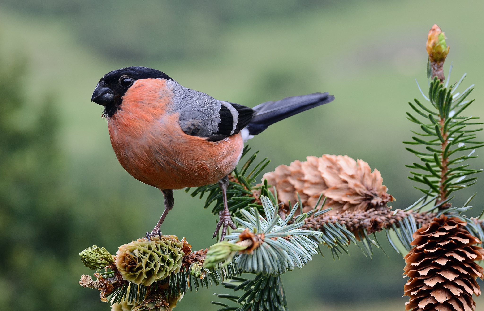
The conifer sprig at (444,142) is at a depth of 32.8 cm.
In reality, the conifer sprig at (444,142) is 4.7 cm wide.
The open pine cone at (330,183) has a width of 3.7 cm.
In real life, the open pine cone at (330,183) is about 8.4 cm long.
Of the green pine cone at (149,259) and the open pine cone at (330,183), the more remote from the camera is the open pine cone.
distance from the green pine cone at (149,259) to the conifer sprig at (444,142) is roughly 18.4 cm
